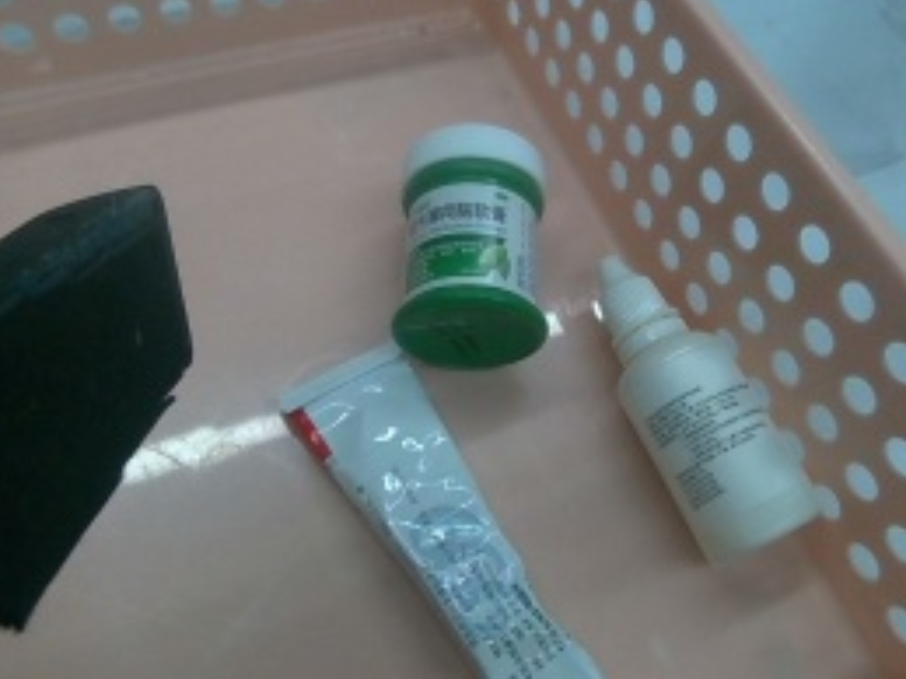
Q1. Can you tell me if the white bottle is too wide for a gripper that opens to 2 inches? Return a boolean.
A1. False

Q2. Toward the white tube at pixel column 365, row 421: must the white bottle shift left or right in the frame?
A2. Left

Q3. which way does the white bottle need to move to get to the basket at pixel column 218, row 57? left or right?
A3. Left

